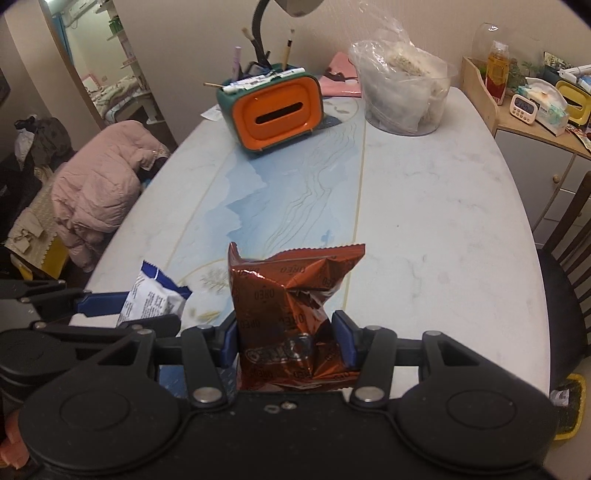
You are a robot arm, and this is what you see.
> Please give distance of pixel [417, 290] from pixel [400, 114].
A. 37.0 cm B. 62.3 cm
A.
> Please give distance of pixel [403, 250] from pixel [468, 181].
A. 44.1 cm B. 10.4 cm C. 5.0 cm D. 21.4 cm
D.
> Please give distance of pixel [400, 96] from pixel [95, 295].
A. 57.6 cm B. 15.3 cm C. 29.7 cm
A.
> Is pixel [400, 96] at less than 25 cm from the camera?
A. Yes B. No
B.
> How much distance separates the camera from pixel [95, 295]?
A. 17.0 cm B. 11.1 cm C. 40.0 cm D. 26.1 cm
A.
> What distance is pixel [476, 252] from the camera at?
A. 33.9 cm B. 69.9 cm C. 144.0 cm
A.
